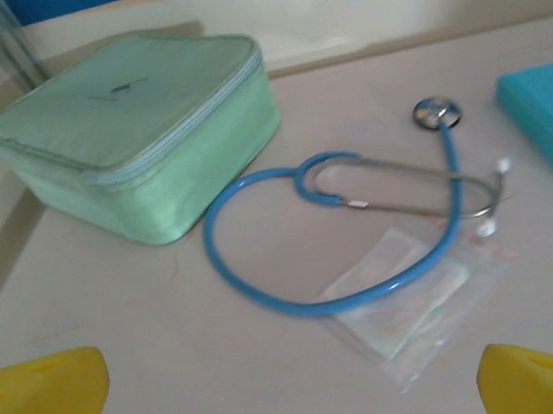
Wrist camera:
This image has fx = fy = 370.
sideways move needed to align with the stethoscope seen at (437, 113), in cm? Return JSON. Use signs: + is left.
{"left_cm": -14.8}
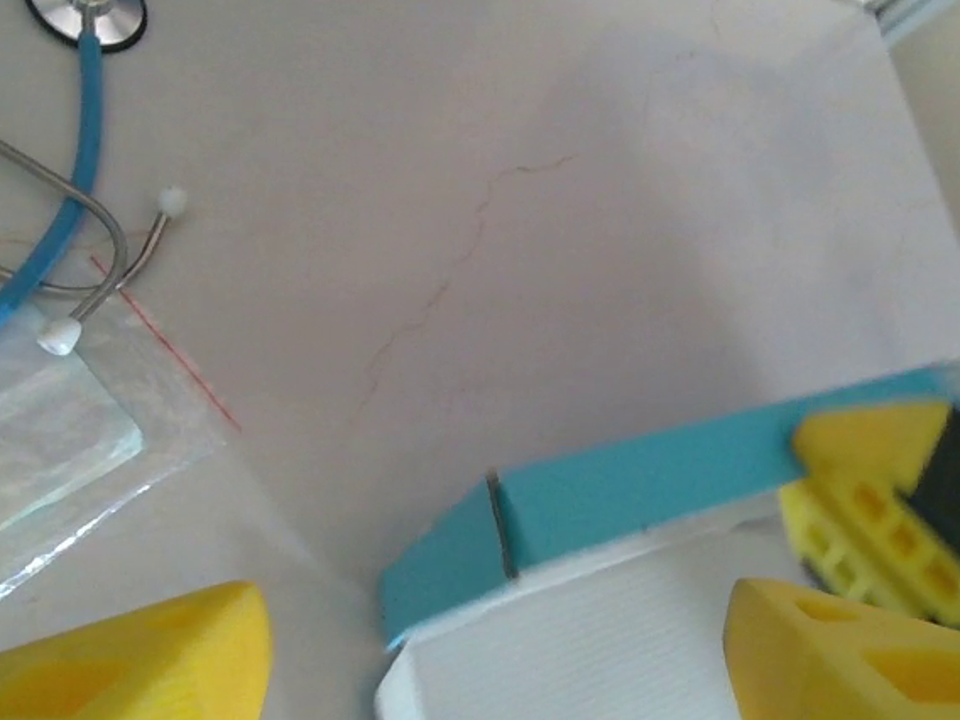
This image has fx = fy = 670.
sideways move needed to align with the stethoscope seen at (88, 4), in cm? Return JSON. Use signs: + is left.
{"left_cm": 17.2}
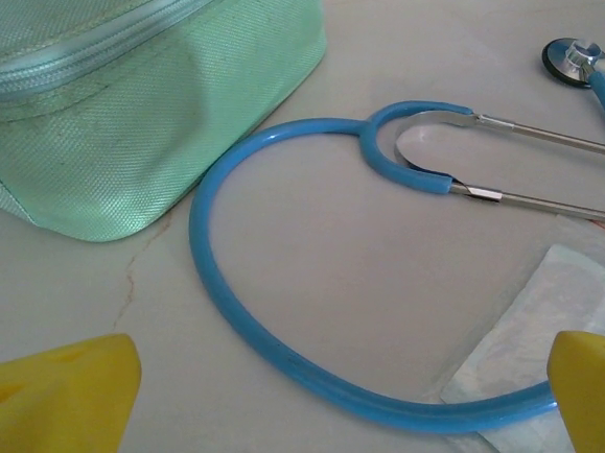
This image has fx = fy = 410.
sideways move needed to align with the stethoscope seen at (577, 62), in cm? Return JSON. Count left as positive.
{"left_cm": -15.2}
